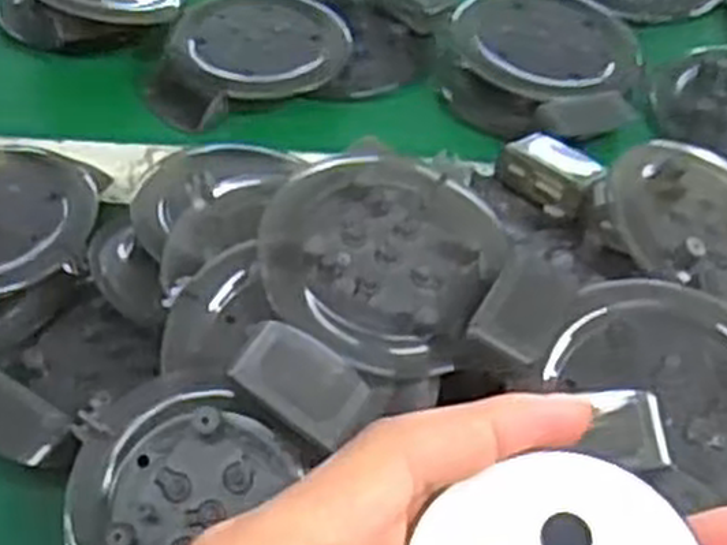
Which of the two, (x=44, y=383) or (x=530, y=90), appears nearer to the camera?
(x=44, y=383)

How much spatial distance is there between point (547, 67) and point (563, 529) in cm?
32.0

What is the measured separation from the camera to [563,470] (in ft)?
0.765

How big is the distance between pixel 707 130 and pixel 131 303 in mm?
284

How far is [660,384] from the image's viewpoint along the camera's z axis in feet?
1.138

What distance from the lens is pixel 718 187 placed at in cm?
44.2

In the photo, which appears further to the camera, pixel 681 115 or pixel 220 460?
pixel 681 115

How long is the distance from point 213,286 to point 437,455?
150 millimetres

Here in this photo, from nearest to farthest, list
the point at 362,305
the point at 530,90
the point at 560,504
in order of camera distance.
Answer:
the point at 560,504, the point at 362,305, the point at 530,90

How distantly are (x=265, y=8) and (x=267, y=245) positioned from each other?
215 mm

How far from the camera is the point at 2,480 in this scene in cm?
35.2

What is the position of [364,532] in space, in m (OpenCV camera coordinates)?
(0.000, 0.052, 0.215)

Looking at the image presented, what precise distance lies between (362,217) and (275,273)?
0.133ft

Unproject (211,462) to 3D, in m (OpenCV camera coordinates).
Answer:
(-0.048, 0.060, 0.328)

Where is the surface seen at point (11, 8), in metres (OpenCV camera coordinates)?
(-0.188, -0.142, 0.545)

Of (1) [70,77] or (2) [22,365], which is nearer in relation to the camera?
(2) [22,365]

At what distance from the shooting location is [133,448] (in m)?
0.329

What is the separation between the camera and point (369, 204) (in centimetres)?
37.5

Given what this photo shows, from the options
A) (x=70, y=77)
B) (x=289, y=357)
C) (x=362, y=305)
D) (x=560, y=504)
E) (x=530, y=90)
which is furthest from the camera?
(x=70, y=77)

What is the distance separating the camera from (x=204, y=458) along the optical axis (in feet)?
1.078

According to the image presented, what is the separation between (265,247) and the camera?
1.176 ft

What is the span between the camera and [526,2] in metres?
0.540

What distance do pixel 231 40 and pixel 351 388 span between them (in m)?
0.254
